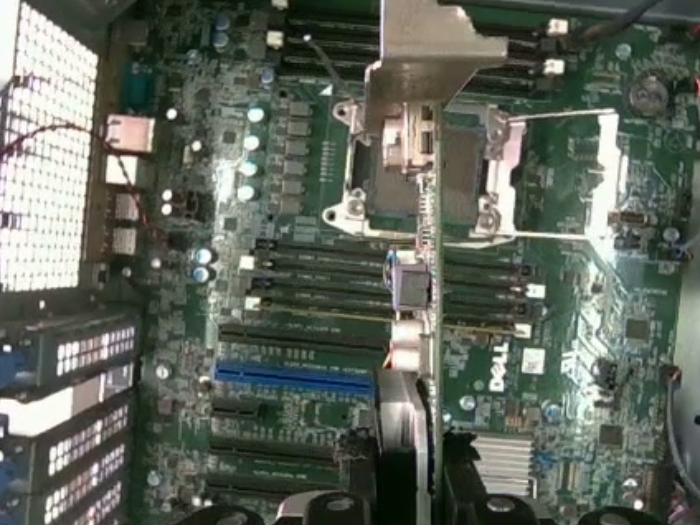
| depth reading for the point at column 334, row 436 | 35.0 cm |
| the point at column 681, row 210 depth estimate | 34.0 cm |
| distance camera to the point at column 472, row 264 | 34.2 cm |
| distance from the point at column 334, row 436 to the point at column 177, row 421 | 8.6 cm |
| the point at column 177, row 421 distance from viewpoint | 35.4 cm |
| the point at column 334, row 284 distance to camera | 34.7 cm |
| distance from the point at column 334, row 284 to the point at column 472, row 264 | 7.4 cm |
